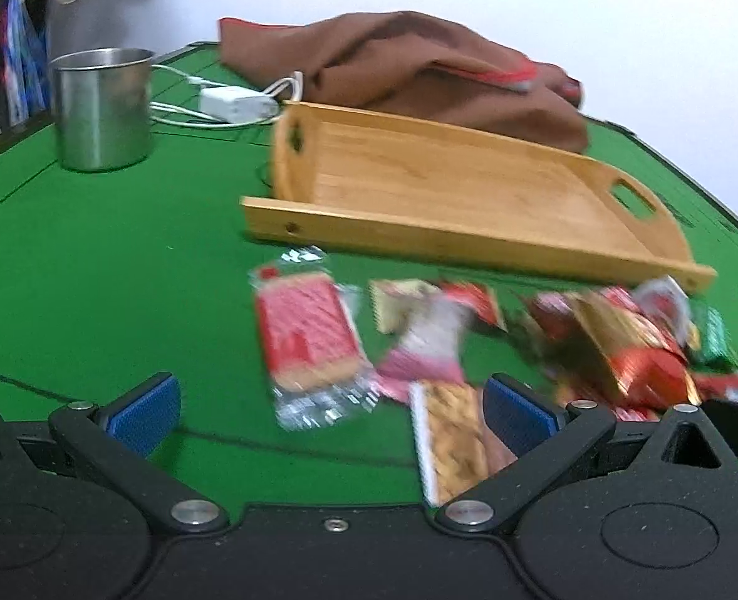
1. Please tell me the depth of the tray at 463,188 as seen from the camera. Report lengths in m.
The tray at 463,188 lies at roughly 0.386 meters from the camera.
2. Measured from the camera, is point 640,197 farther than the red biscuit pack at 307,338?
yep
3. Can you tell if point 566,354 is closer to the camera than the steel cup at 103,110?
yep
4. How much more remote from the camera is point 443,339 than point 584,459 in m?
Along the optical axis, point 443,339 lies beyond point 584,459 by 0.126 meters.
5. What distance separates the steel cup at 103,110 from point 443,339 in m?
The steel cup at 103,110 and point 443,339 are 0.300 meters apart.
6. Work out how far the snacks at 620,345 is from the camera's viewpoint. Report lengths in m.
Judging by eye, the snacks at 620,345 are 0.196 meters from the camera.
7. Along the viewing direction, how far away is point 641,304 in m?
The photo places point 641,304 at a depth of 0.258 meters.
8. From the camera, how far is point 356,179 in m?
The z-distance from the camera to point 356,179 is 0.358 meters.
